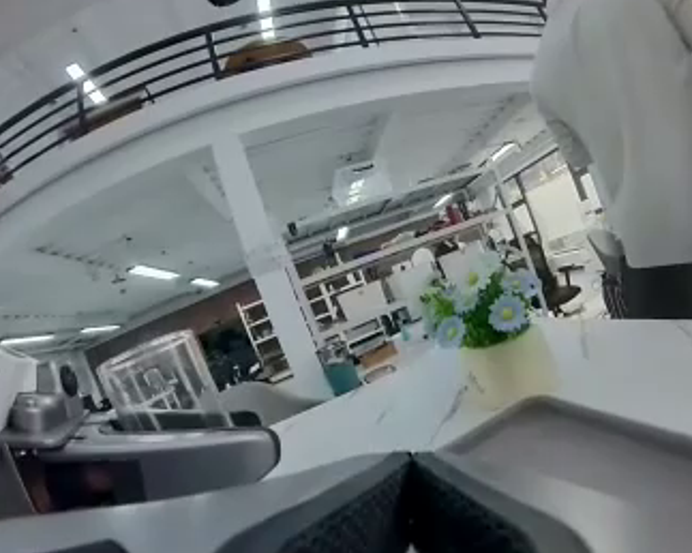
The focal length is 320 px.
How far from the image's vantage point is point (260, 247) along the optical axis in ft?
7.820

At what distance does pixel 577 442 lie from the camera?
0.631ft

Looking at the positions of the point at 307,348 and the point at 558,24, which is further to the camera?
the point at 307,348

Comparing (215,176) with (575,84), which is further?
(215,176)

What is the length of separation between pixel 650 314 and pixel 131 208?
164.21 inches

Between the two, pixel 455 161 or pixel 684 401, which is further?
pixel 455 161

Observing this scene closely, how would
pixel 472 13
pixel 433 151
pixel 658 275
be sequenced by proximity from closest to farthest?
pixel 658 275
pixel 472 13
pixel 433 151

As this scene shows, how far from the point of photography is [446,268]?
2.708m

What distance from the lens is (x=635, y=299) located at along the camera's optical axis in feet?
2.083

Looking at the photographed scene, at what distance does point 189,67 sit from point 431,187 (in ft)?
8.189

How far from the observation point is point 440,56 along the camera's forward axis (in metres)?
2.561

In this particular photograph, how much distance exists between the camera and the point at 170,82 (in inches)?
106.78

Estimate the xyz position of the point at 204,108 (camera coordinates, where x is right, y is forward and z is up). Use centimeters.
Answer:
(-112.0, 235.5, 129.5)

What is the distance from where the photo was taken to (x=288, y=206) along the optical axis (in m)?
5.014

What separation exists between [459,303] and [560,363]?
18.3 cm

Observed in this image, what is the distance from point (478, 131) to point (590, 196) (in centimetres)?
237.3

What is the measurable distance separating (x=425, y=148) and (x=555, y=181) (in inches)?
111.67

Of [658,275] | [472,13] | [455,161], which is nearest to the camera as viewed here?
[658,275]

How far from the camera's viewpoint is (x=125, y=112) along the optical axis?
264.5 cm

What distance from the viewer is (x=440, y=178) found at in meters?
2.661

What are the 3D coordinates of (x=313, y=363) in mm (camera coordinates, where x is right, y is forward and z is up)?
(-246, 2350, -635)

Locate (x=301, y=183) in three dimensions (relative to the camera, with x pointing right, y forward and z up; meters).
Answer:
(-0.624, 4.387, 1.261)

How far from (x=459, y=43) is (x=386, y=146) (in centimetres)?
151.1
